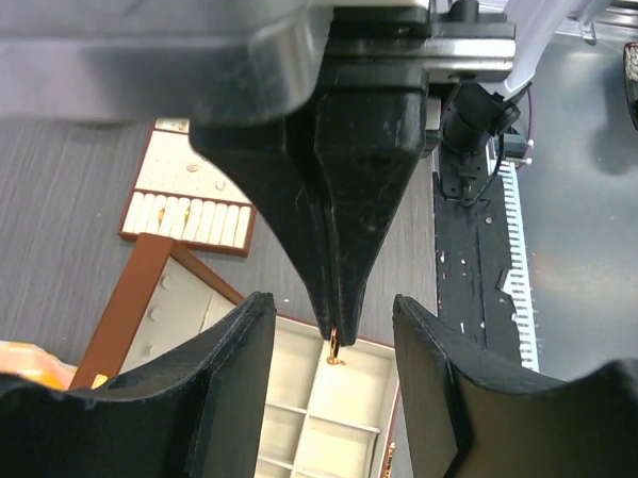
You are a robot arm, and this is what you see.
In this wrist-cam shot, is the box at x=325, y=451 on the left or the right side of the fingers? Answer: left
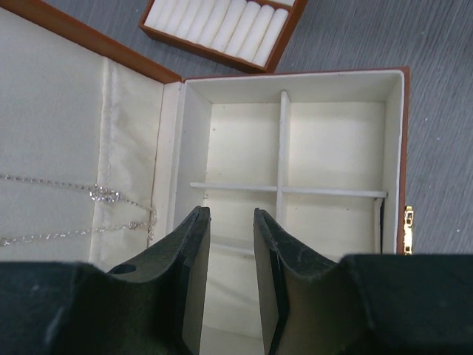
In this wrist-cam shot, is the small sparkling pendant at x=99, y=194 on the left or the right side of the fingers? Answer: left
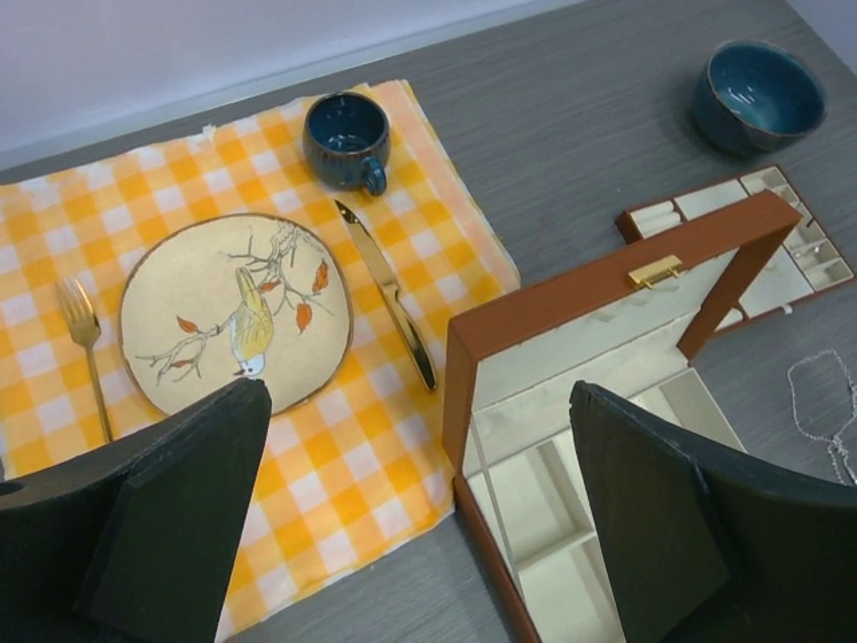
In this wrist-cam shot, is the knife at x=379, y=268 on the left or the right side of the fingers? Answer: left
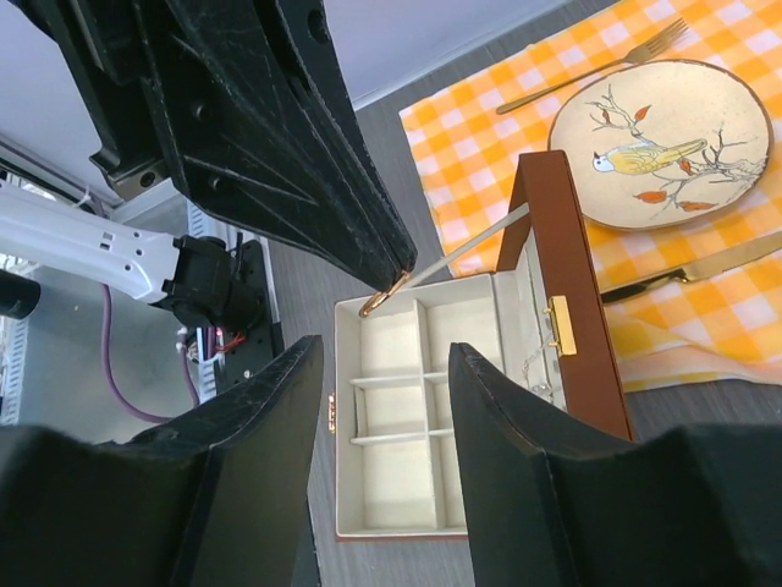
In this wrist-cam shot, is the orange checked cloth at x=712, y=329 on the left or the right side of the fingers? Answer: right
